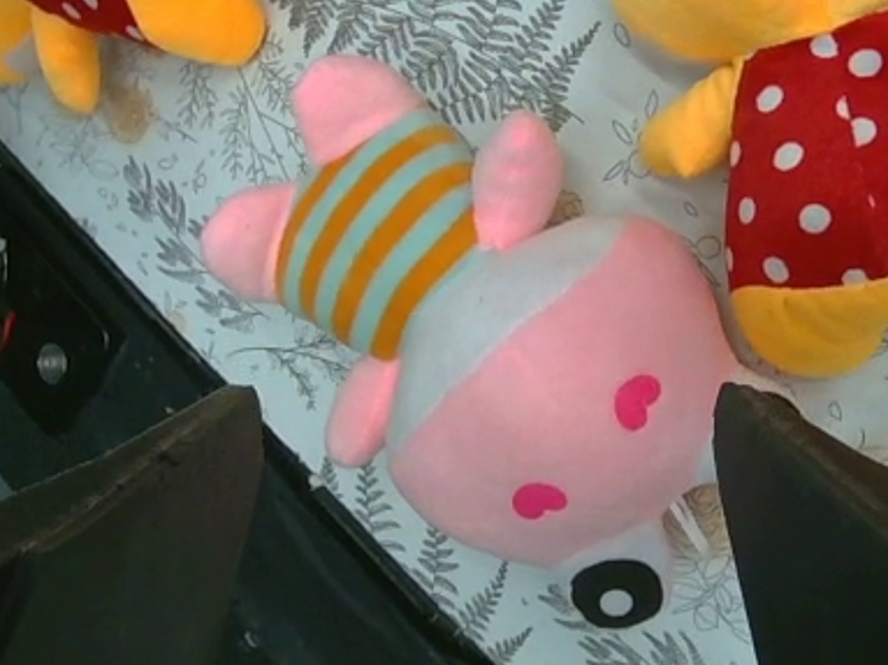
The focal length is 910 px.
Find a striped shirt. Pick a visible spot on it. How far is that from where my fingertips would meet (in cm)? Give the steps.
Where the fingertips would meet: at (486, 405), depth ≈ 14.9 cm
Striped shirt: at (379, 232), depth ≈ 29.7 cm
Forward = object depth - fingertip depth = 29.7 - 14.9 = 14.8 cm
Right of the fingertips ≈ -3.6 cm
Down from the fingertips ≈ -3.7 cm
Total distance = sqrt(forward^2 + right^2 + down^2) = sqrt(14.8^2 + (-3.6)^2 + (-3.7)^2) = 15.7 cm
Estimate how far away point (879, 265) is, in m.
0.232
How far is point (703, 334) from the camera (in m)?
0.266
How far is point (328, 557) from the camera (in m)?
0.391
